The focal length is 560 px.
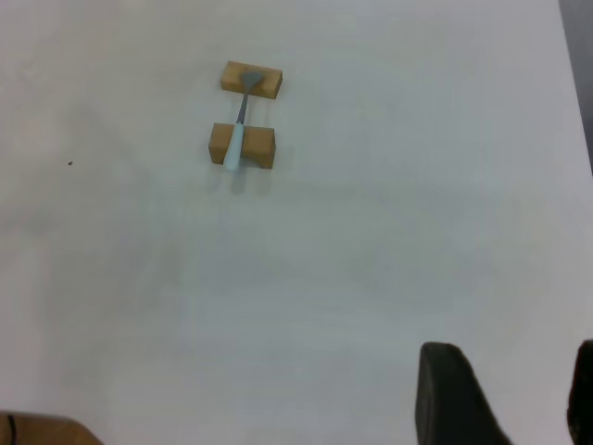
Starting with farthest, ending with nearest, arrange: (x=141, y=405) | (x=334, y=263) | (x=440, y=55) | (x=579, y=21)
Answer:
1. (x=579, y=21)
2. (x=440, y=55)
3. (x=334, y=263)
4. (x=141, y=405)

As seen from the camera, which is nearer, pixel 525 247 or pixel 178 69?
pixel 525 247

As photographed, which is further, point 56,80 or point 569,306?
point 56,80

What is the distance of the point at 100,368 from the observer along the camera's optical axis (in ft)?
1.414

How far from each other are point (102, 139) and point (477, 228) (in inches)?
13.91

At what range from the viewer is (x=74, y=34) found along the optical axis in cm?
60.1

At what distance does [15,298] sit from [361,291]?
0.280 metres

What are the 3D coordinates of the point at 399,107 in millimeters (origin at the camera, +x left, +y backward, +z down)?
(-107, -558, -119)

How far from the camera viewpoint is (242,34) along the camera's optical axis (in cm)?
60.4

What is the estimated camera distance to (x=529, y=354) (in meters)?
0.439

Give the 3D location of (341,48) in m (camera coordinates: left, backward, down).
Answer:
(-0.052, -0.595, -0.188)

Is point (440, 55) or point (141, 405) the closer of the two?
point (141, 405)

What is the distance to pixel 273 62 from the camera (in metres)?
0.585

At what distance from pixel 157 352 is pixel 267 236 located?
13.1 cm

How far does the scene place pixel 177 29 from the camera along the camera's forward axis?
1.991ft

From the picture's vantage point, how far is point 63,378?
0.427 metres

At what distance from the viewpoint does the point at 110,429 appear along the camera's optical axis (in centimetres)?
41.0

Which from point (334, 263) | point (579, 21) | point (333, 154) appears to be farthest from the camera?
point (579, 21)

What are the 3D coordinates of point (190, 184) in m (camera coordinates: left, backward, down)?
(0.092, -0.512, -0.040)

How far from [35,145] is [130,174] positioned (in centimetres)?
9.7

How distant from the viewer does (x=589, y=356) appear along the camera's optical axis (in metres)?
0.120

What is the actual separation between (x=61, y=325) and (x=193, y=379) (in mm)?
115

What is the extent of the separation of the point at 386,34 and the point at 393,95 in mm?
85
